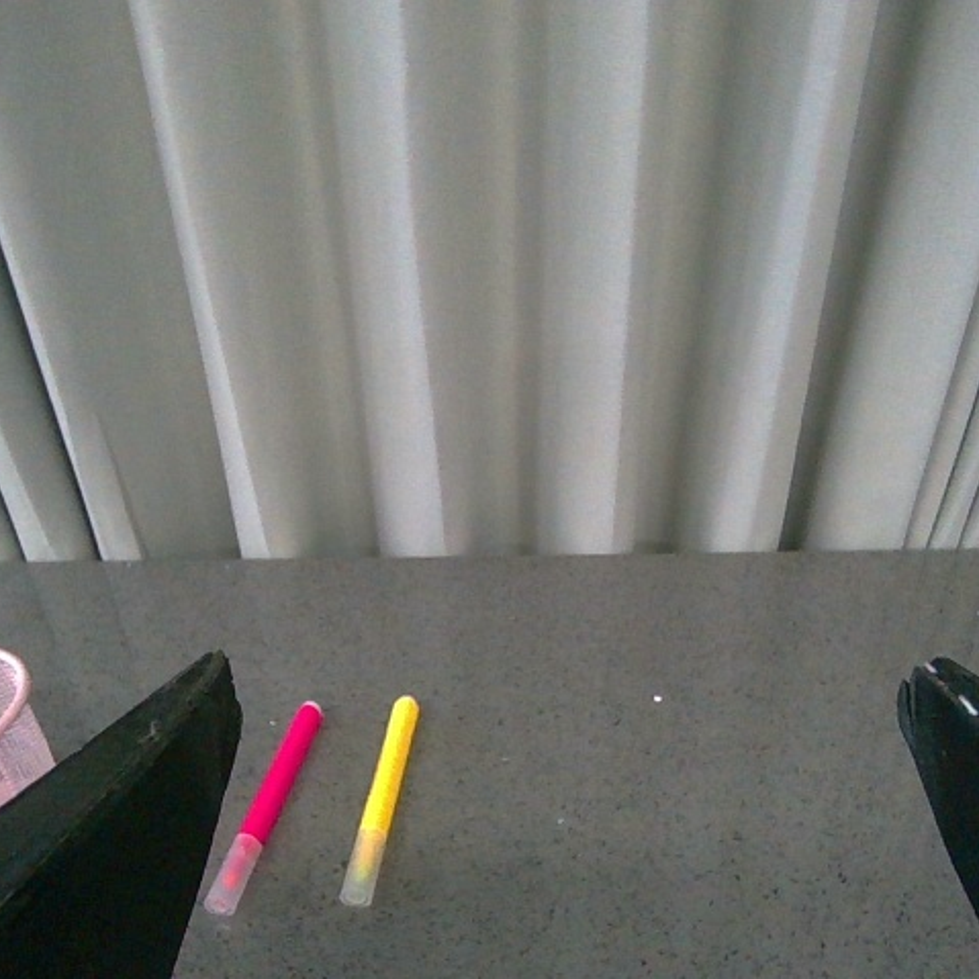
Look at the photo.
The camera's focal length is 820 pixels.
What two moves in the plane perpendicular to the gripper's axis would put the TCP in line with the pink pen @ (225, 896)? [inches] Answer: The in-plane displacement from the gripper axis to the pink pen @ (225, 896) amounts to 5.4 in to the left and 11.4 in down.
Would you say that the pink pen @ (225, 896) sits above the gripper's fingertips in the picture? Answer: No.
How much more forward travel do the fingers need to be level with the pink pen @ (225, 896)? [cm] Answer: The axial distance from the jaws to the pink pen @ (225, 896) is 16.4 cm.
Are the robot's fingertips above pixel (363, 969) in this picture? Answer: Yes.
